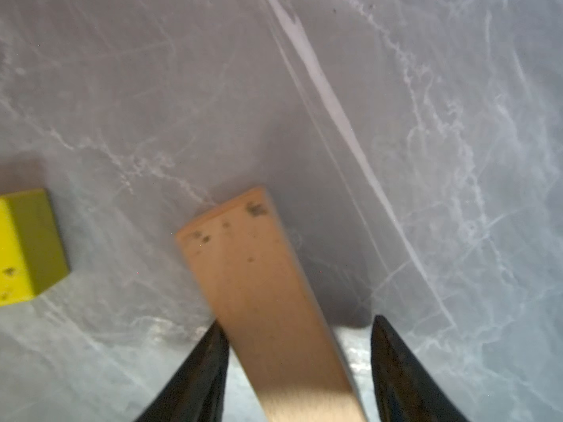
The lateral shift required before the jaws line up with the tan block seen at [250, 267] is 1.5 centimetres left.
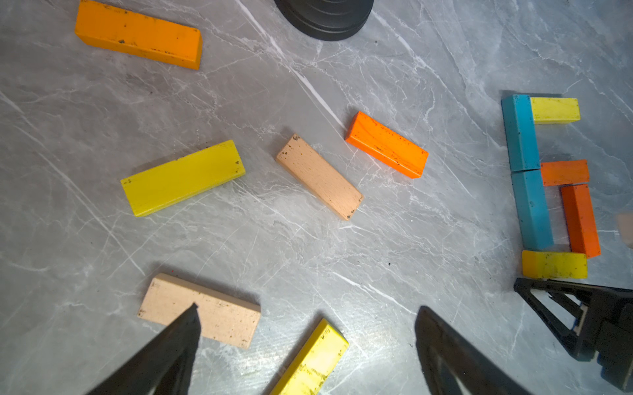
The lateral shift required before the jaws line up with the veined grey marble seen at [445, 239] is 15.6 centimetres right.
